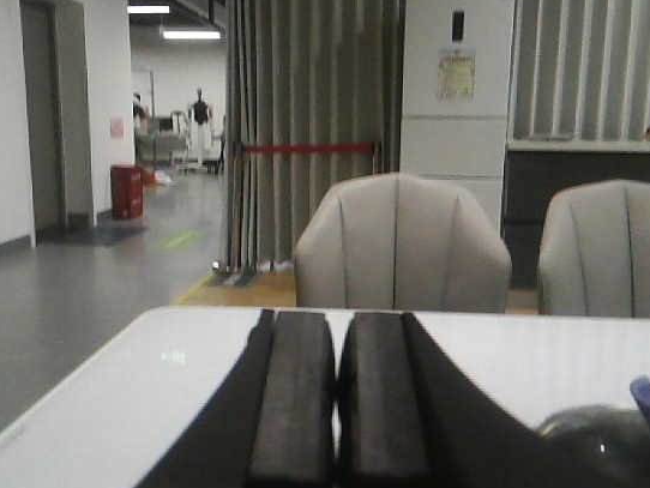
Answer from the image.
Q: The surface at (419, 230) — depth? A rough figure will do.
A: 137 centimeters
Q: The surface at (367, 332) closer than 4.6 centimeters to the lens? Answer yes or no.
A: no
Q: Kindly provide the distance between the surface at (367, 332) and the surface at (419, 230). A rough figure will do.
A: 128 centimeters
